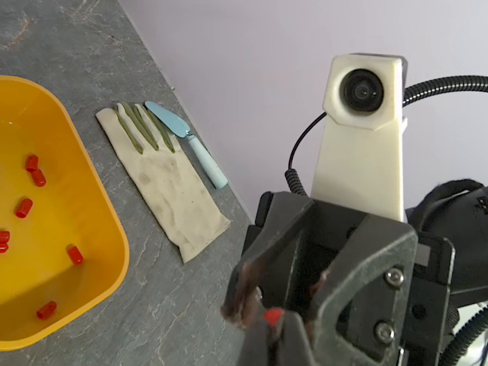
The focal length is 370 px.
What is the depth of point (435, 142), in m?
0.629
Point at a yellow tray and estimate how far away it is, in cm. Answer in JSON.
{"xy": [5, 120], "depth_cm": 42.7}
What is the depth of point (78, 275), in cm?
40.8
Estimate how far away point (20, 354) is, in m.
0.338
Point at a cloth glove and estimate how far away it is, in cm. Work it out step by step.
Pixel: (154, 159)
Edges: (120, 104), (207, 244)
Apparent span = sqrt((207 - 120)^2 + (244 - 104)^2) = 165 px
True span ≈ 25.0 cm
Distance = focal length * true span / apparent span = 370 * 25.0 / 165 = 56.1 cm
